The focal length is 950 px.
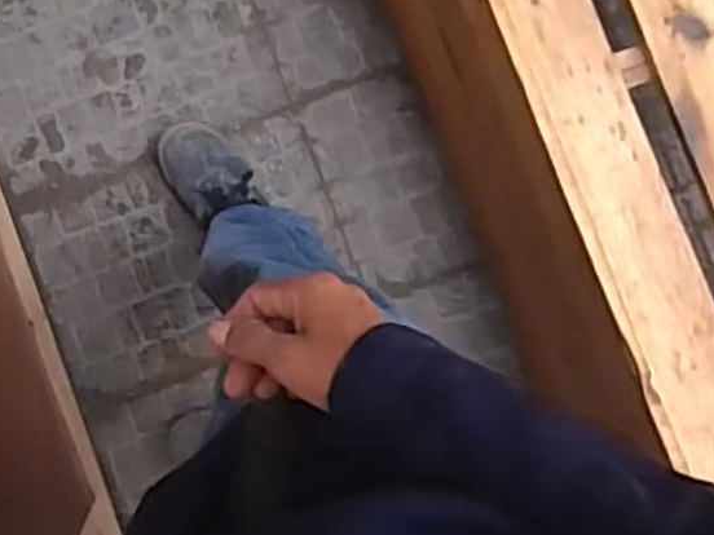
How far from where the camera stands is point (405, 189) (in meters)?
1.352

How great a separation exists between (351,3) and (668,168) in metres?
0.513

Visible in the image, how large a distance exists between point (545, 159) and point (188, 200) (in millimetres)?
483

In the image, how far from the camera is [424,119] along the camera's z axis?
1336 mm

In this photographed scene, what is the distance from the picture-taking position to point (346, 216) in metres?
1.350

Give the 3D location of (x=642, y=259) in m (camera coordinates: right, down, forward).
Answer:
(0.269, -0.012, 1.010)

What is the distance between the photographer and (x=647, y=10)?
1.001m

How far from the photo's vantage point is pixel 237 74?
1.318 meters

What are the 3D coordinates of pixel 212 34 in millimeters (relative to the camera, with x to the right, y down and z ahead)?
(-202, -330, 1309)

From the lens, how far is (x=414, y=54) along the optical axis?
1.298 m

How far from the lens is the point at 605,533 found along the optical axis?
401mm

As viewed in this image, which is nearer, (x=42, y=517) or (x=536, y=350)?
(x=42, y=517)

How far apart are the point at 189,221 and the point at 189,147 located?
0.395ft

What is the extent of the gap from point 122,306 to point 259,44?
41.9 centimetres

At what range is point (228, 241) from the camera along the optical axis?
0.977m

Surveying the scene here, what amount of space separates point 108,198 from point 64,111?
13.9 centimetres

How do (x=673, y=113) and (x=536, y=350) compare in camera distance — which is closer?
(x=673, y=113)

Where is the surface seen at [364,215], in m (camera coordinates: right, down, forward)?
(0.005, -0.075, 1.353)

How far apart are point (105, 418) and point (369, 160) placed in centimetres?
51.6

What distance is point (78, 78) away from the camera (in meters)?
1.273
